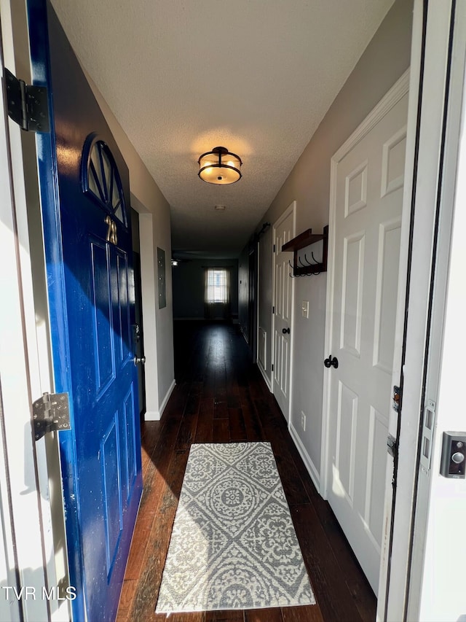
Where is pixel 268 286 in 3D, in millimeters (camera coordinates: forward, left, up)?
(3607, -495, 337)

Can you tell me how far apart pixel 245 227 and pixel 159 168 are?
2.44 meters

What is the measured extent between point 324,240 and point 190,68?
112cm

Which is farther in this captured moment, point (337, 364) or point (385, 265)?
point (337, 364)

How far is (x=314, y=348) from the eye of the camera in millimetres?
1812

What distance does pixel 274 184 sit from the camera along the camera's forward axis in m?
2.68

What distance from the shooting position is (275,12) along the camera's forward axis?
0.99m

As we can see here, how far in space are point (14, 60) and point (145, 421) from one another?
2694mm

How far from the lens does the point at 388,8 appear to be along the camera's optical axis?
3.19 feet

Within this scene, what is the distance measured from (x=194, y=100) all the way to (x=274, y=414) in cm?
274

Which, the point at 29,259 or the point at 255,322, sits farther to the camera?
the point at 255,322

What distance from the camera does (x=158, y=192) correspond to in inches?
108

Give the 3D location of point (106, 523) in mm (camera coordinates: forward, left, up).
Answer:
(1031, 506, -849)

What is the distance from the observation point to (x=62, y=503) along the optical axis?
774mm

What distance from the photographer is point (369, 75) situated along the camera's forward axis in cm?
113

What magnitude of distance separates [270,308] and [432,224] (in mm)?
2871

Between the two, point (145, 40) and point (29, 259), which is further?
point (145, 40)

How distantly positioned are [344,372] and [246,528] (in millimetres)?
1048

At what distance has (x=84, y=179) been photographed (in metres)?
0.88

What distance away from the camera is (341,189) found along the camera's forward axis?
1424 millimetres

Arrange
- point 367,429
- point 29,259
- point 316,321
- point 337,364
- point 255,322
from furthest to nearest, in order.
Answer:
point 255,322 → point 316,321 → point 337,364 → point 367,429 → point 29,259

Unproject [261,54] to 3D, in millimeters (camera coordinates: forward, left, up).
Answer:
(1164, -127, 1160)

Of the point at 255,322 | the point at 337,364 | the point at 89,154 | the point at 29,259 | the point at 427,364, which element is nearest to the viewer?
the point at 427,364
